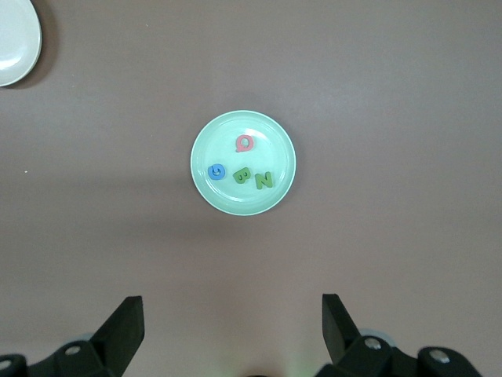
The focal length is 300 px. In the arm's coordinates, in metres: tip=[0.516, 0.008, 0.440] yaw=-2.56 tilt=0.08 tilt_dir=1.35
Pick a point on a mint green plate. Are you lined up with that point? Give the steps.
Mint green plate: at (243, 162)
Where the gripper would land: (257, 182)
Error right in the image ~ -0.027 m
Error up in the image ~ 0.037 m
Image right, in the arm's axes = (cos(yaw), sin(yaw)) = (cos(-2.56), sin(-2.56)) = (-0.836, -0.549)
Image up, in the arm's axes = (-sin(yaw), cos(yaw)) = (0.549, -0.836)
Move = error right * image right + error up * image up = -0.027 * (-0.836, -0.549) + 0.037 * (0.549, -0.836) = (0.043, -0.016) m
Goal = tip + move = (0.516, 0.008) + (0.043, -0.016) = (0.559, -0.008) m
Length of the move = sqrt(0.043**2 + (-0.016)**2) = 0.046 m
Lined up (within 0.02 m)? 0.046 >= 0.02, so no
